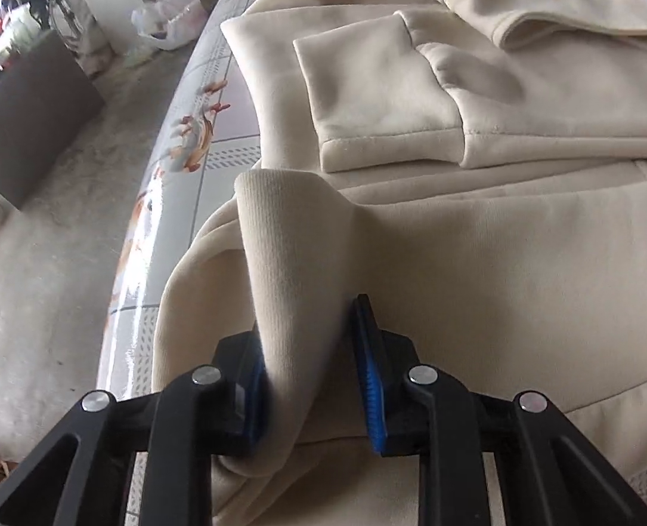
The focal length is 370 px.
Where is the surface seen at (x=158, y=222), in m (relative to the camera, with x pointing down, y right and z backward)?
(-0.020, -0.088, -0.181)

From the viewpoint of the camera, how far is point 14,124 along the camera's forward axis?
2.791ft

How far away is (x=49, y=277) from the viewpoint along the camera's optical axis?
84.3 cm

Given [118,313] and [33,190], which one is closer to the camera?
[118,313]

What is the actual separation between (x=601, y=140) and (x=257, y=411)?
174mm

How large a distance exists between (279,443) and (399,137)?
0.123 m

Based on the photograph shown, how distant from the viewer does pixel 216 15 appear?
0.999 ft

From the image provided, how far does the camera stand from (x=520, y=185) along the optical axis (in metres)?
0.136

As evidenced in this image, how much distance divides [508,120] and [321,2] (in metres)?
0.178

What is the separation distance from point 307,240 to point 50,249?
1134 mm

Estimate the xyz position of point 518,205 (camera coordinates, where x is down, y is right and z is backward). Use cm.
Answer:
(-2.1, 7.7, -12.9)

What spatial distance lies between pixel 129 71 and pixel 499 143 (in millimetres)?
1623

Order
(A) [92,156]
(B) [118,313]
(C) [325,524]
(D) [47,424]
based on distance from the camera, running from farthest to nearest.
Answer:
(A) [92,156]
(D) [47,424]
(B) [118,313]
(C) [325,524]

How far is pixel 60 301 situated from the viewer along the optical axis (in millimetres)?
800

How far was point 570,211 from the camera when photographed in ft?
0.408

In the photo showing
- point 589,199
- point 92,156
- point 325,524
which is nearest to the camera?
point 325,524

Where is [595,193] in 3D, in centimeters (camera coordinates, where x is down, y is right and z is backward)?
(-2.6, 11.8, -12.5)

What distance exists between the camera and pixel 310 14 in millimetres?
216

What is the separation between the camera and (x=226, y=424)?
0.071 metres

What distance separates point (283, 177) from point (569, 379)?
0.397 feet

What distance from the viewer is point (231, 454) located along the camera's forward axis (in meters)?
0.070

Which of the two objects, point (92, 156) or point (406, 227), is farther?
point (92, 156)

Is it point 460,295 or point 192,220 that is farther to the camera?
point 192,220
